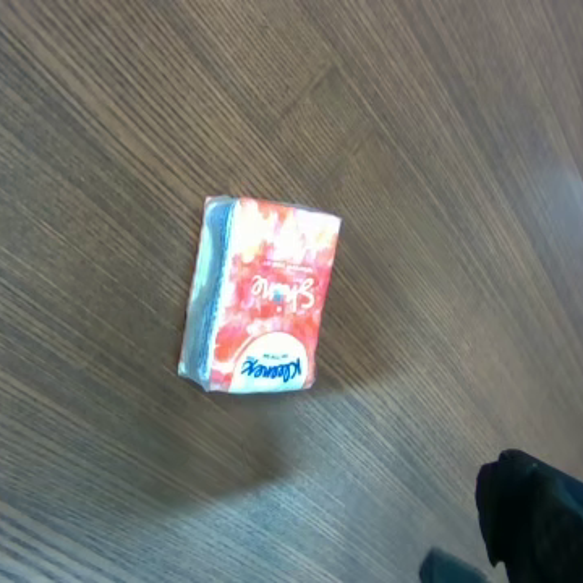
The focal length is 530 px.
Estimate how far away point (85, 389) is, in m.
0.20
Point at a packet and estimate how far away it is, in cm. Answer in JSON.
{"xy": [268, 242], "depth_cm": 19.9}
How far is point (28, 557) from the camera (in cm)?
19.9
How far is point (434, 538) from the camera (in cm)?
33.1
